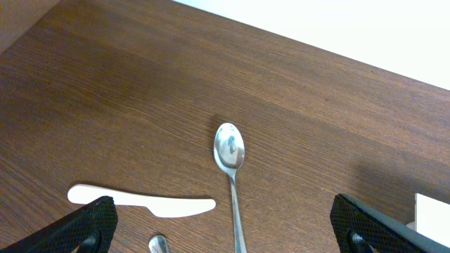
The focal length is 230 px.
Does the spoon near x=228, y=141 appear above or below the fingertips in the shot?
Above
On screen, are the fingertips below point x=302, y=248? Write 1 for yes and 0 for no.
0
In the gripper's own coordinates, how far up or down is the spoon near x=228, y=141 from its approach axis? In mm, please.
Down: 75 millimetres
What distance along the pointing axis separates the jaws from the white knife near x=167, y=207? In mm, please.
About 134 millimetres
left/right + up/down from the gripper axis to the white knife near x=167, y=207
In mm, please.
Left: 70 millimetres, down: 137 millimetres
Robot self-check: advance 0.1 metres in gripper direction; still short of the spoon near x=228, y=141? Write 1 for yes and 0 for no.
1
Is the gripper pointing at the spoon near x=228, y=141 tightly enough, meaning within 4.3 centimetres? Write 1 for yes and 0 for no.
0
